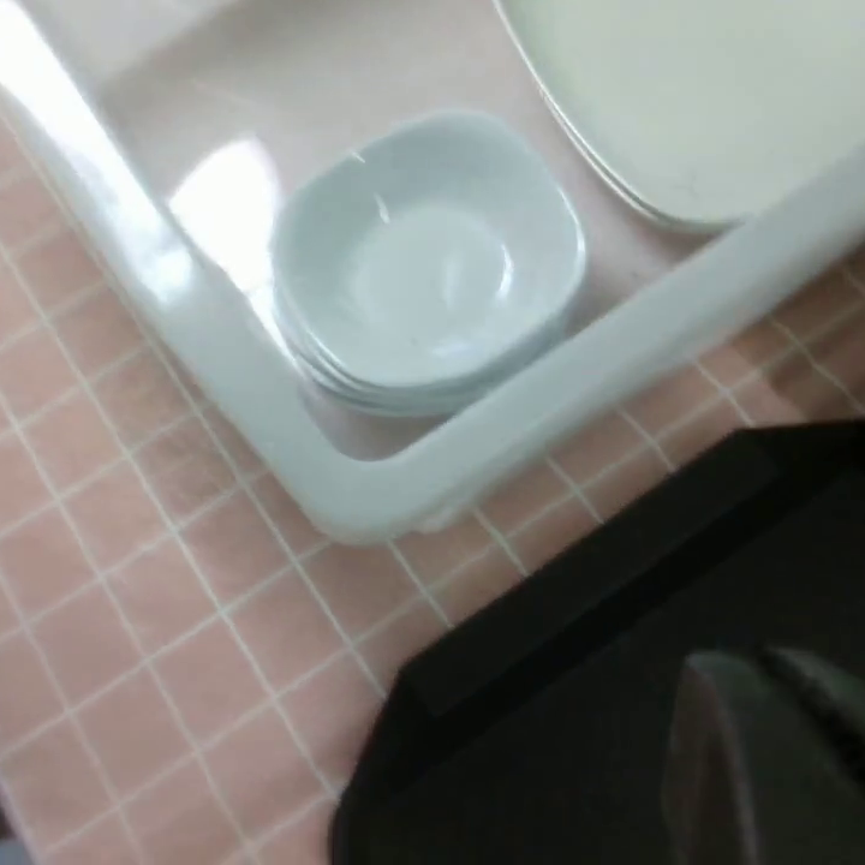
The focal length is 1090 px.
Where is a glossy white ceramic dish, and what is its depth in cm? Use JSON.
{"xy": [430, 248], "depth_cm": 47.7}
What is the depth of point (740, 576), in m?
0.45
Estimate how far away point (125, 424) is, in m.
0.53
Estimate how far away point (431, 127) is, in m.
0.47
